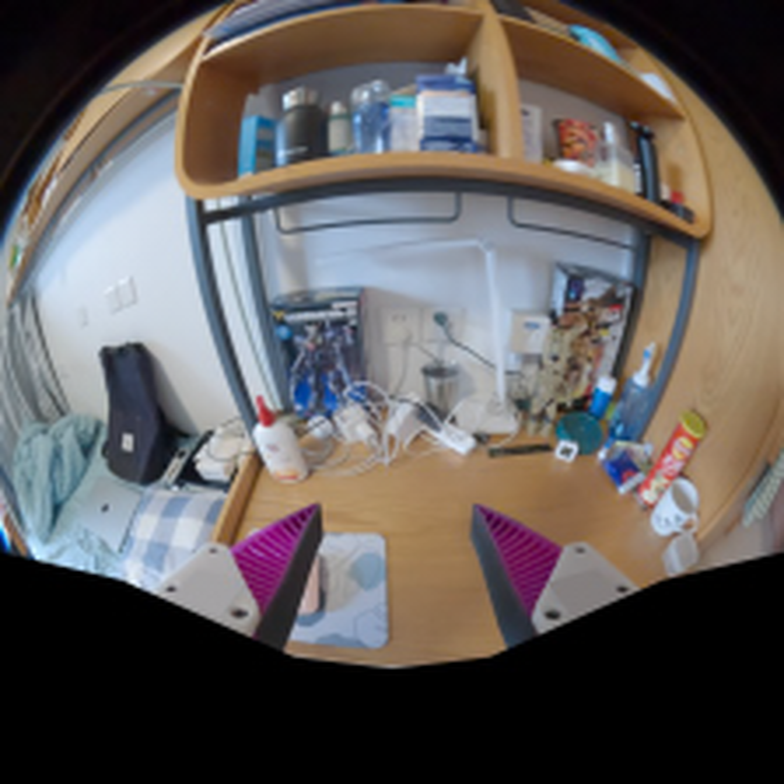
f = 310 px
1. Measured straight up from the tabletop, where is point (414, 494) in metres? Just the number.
0.000
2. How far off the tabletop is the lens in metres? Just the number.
0.494
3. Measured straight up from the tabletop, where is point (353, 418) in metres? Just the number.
0.058
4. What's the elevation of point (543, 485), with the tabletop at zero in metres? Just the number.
0.000
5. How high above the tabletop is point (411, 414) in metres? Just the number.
0.083
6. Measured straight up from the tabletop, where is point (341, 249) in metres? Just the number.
0.396
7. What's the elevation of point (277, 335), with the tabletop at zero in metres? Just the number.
0.245
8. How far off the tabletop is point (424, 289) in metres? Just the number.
0.297
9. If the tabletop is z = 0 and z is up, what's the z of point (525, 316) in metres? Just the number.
0.252
